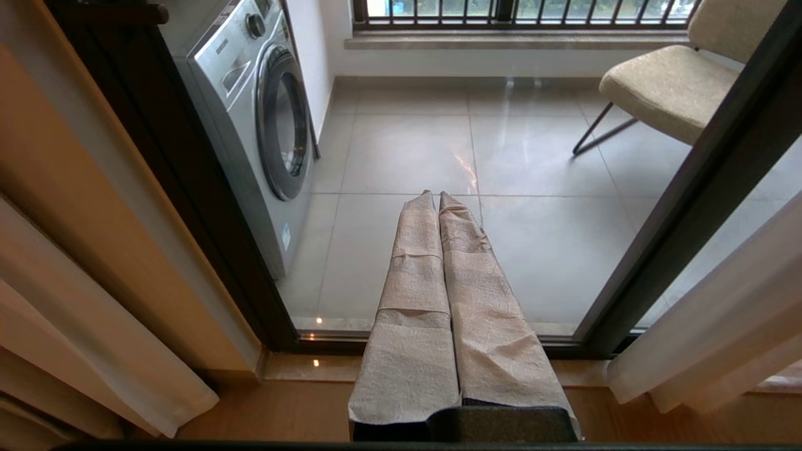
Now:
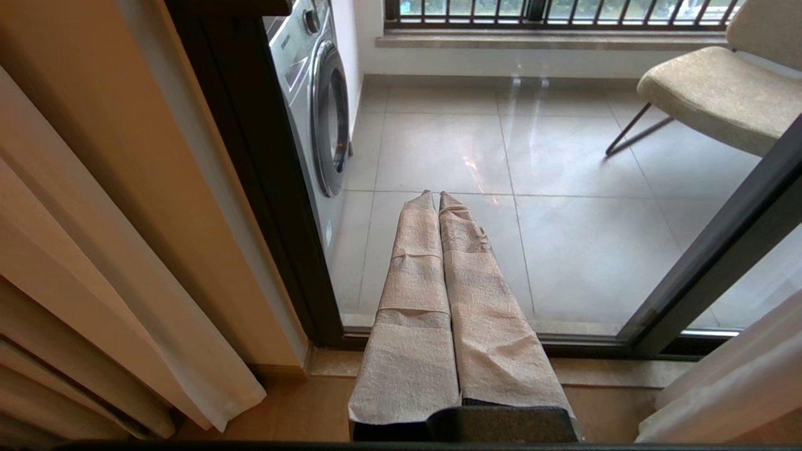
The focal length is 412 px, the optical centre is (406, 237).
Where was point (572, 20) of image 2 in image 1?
[541, 20]
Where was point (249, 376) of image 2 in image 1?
[198, 382]
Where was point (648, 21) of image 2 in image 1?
[615, 20]
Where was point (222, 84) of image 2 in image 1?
[124, 90]
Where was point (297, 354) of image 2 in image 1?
[247, 358]
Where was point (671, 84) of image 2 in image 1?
[631, 83]
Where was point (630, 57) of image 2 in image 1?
[598, 57]
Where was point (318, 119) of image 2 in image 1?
[264, 122]
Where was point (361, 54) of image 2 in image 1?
[330, 56]
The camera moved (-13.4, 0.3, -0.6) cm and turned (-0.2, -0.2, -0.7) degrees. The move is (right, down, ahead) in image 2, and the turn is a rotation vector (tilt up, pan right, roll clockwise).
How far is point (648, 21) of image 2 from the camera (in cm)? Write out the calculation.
Same point in image 1: (615, 20)
Lens distortion: small
Corrected for the turn = (615, 20) rotated by (0.2, 0.2, 0.7) degrees = (620, 20)
Parallax in x = 620 - 648 = -28 px
Pixels from centre = 620 - 406 = 214 px
Depth = (focal length * move right - pixels from centre * move ahead) / parallax = (412 * (-13.4) - 214 * (-0.6)) / (-28) = (-5520.8 - (-128.4)) / (-28) = -5392.4 / (-28) = 192.6 cm
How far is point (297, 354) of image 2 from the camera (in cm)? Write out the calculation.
Same point in image 1: (247, 358)
Lens distortion: small
Corrected for the turn = (247, 358) rotated by (0.2, 0.2, 0.7) degrees = (247, 354)
Parallax in x = 247 - 297 = -50 px
Pixels from centre = 247 - 406 = -159 px
Depth = (focal length * move right - pixels from centre * move ahead) / parallax = (412 * (-13.4) - (-159) * (-0.6)) / (-50) = (-5520.8 - 95.4) / (-50) = -5616.2 / (-50) = 112.3 cm
